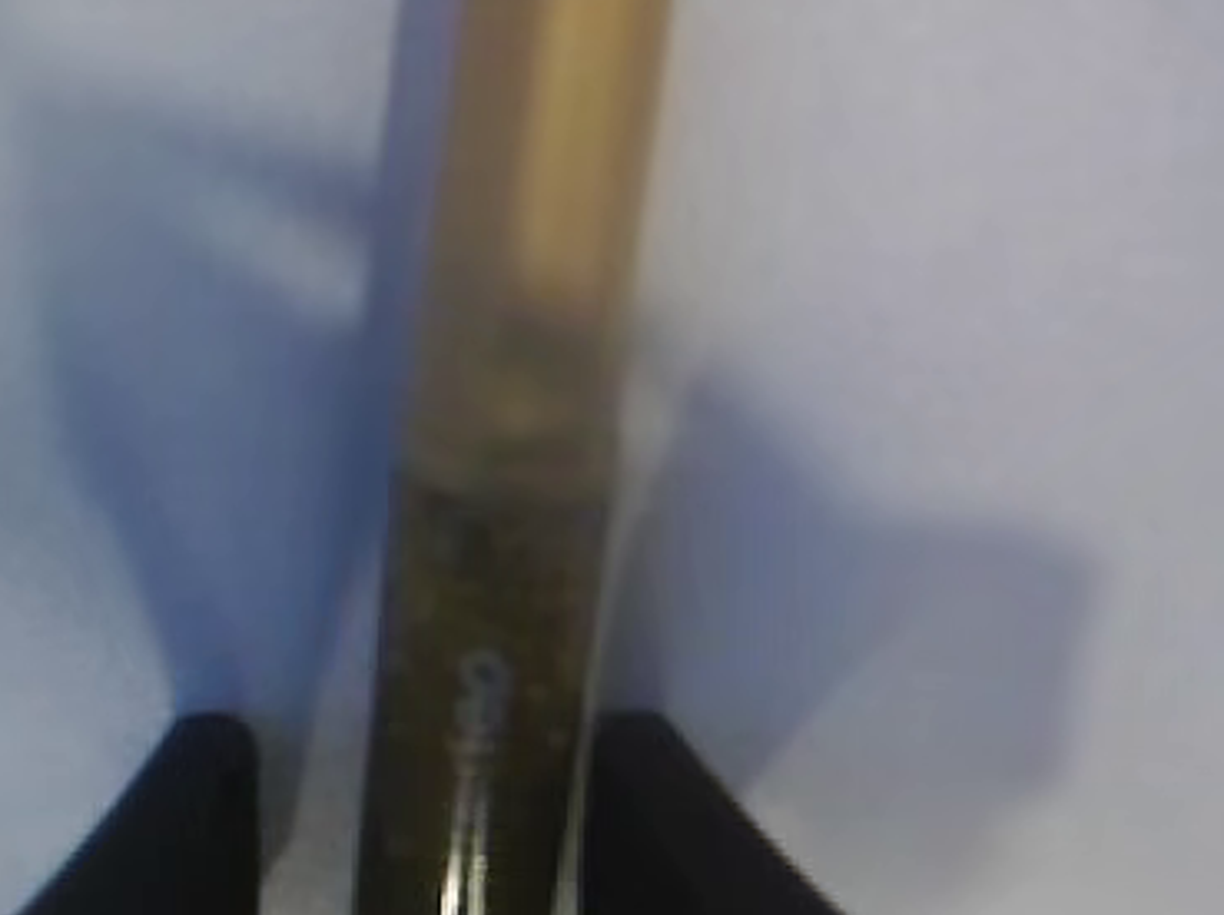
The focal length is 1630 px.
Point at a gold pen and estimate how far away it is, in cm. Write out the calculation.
Pixel: (509, 439)
Endpoints: (386, 583), (596, 608)
Span in the image = sqrt((596 - 386)^2 + (608 - 583)^2) = 211 px
Real span: about 1.3 cm
Distance from the camera = focal length * real span / span in the image = 1630 * 1.3 / 211 = 10.0 cm
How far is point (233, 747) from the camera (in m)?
0.112
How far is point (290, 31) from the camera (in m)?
0.098
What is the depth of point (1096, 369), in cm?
10.7
